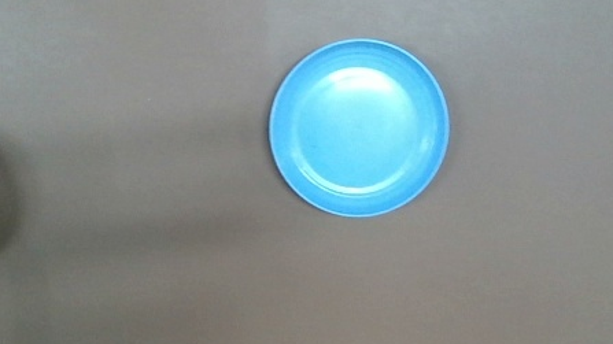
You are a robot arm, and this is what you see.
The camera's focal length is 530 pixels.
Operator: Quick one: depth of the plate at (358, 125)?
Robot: approximately 598 mm
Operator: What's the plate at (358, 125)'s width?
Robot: approximately 199 mm
